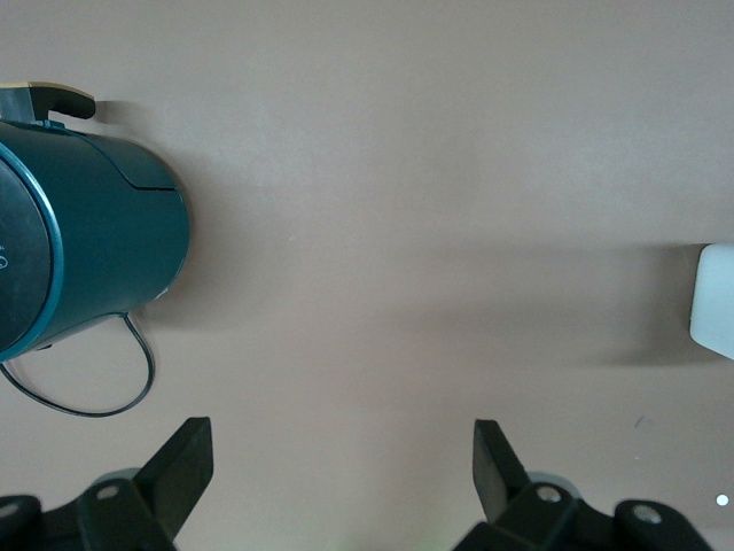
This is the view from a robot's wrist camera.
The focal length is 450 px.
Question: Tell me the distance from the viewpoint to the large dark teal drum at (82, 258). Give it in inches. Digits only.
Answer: 15.1

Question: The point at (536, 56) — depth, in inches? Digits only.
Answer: 22.1

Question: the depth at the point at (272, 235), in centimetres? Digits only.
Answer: 60.7

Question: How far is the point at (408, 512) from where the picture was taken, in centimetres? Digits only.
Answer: 67.9

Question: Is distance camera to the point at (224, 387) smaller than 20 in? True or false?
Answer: False

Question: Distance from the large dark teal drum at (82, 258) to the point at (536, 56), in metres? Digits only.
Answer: 0.562

